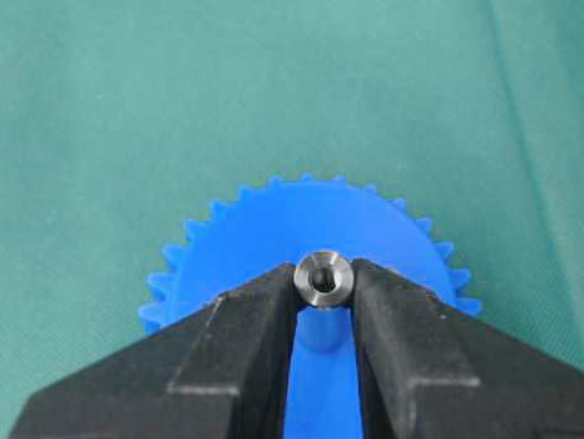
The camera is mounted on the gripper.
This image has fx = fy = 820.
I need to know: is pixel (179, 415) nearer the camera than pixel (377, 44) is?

yes

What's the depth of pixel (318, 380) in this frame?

184 mm

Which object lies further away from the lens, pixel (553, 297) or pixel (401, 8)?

pixel (401, 8)

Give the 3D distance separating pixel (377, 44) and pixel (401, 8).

16 mm

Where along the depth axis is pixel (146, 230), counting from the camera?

223 mm

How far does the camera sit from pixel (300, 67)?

246 mm

